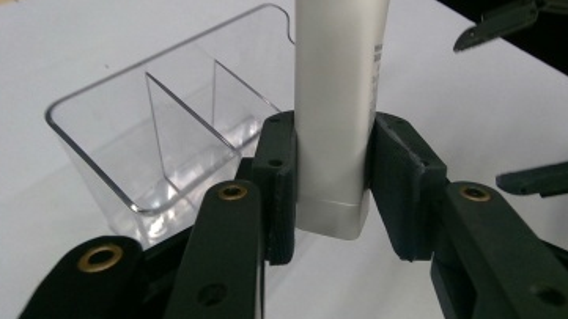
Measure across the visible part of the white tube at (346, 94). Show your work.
Actual size: about 2.2 cm
Edges: (296, 94), (375, 94)
Apparent size = 375 - 296 = 79 px
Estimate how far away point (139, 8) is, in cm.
30.9
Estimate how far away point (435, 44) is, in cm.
40.6
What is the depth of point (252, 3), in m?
0.357
